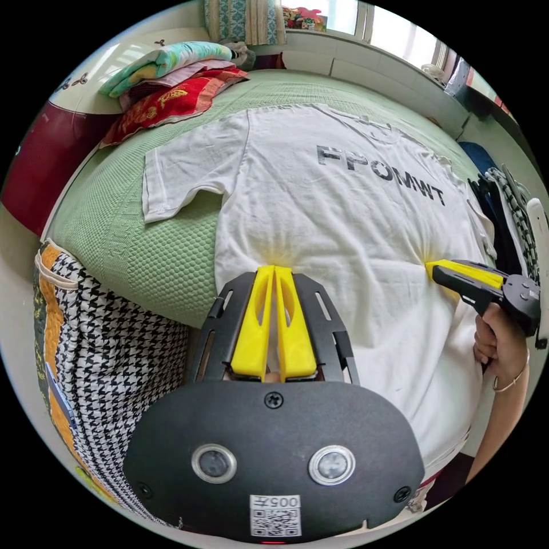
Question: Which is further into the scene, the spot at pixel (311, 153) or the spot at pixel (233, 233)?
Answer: The spot at pixel (311, 153)

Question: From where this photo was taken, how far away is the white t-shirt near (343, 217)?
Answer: About 176 mm

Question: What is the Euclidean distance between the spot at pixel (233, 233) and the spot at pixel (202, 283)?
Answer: About 65 mm

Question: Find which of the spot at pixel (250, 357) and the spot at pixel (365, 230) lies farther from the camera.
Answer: The spot at pixel (365, 230)

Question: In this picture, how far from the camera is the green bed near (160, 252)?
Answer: About 169 mm

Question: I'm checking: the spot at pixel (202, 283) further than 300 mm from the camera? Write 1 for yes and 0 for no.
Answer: 0

